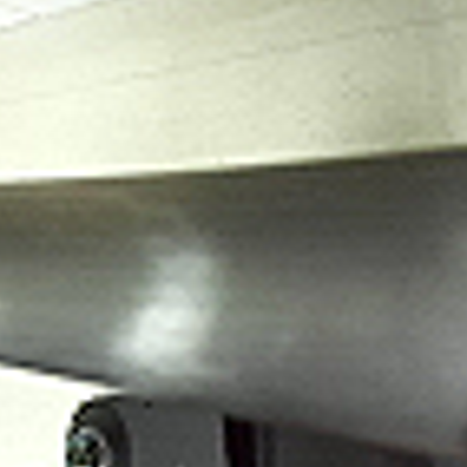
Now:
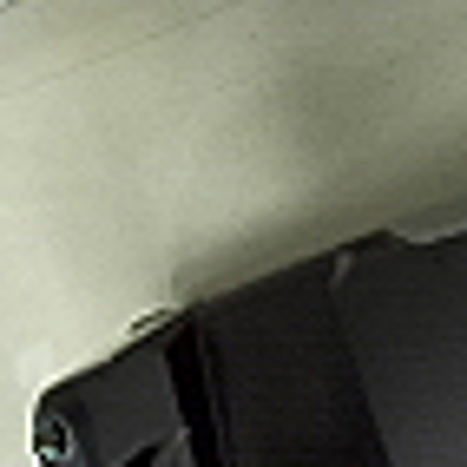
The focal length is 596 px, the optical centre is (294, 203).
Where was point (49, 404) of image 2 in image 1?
[87, 422]
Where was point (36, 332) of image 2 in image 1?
hidden
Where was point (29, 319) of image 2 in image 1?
hidden
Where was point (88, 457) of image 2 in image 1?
out of view
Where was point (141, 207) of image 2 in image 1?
hidden
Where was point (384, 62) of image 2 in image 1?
out of view
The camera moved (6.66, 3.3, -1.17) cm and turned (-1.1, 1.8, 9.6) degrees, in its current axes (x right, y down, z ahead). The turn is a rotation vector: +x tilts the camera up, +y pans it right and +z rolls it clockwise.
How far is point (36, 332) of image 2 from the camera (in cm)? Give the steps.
Match in image 1: hidden, so can't triangulate
Estimated depth ≈ 108.6 cm
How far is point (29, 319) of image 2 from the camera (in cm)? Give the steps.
Match in image 1: hidden, so can't triangulate
Estimated depth ≈ 109.1 cm
